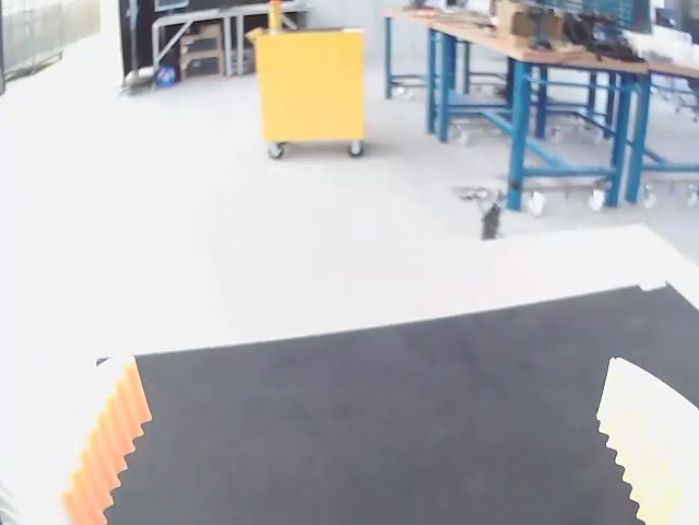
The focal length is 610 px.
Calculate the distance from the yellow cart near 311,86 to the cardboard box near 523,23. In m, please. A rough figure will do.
1.5
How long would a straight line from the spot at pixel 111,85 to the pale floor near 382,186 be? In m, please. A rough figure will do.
5.0
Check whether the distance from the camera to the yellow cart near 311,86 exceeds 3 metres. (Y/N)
Y.
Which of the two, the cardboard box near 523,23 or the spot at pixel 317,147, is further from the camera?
spot at pixel 317,147
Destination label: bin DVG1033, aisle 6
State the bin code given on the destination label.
Bin DVG1033
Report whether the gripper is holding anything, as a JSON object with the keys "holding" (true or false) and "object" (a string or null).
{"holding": false, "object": null}
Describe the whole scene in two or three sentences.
Two ridged gripper fingers reach in from the lower corners over a flat, dark surface with a pale edge. Beyond it is a bright, overexposed workshop with a pale floor and a yellow cabinet on casters. Workbenches with blue legs and cluttered tops stand to the right, and another table is at the back.
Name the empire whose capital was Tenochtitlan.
Tenochtitlan was the capital of the Aztec Empire.
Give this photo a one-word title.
Workshop
